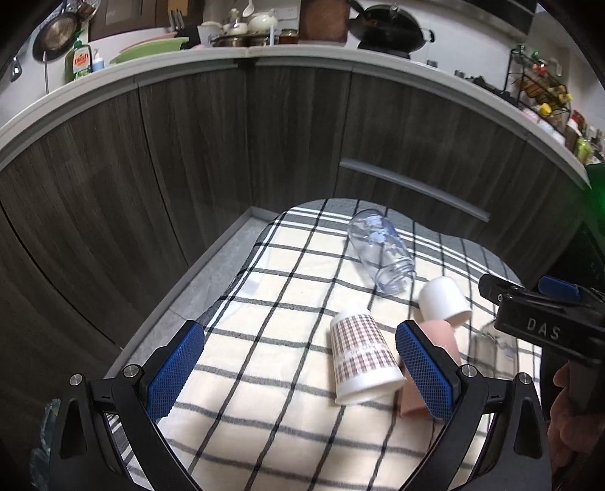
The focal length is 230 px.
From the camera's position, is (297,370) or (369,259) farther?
(369,259)

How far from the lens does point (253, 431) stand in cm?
19.0

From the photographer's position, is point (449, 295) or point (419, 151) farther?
point (419, 151)

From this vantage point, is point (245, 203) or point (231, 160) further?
point (245, 203)

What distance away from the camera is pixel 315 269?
13.72 inches

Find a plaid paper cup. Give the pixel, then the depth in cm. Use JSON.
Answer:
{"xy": [361, 357], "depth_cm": 19.9}

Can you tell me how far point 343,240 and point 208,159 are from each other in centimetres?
57.6

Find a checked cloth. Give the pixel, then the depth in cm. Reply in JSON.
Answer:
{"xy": [265, 408], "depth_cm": 21.0}

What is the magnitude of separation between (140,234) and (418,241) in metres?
0.695

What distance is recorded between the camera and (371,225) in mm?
323

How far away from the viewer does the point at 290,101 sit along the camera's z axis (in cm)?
67.3

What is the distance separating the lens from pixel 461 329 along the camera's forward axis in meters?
0.283

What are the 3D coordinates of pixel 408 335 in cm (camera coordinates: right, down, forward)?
(5.1, 3.7, 9.5)

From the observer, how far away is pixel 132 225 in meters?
0.505

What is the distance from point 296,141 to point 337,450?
87.3 cm

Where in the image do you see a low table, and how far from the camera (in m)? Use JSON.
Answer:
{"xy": [283, 321], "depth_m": 0.287}

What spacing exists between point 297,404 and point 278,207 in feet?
3.021

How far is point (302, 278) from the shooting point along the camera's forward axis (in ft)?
1.101

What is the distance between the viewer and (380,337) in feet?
0.732

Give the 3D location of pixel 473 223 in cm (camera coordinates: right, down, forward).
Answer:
(63.8, -12.3, 66.9)

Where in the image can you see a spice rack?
[537,87]
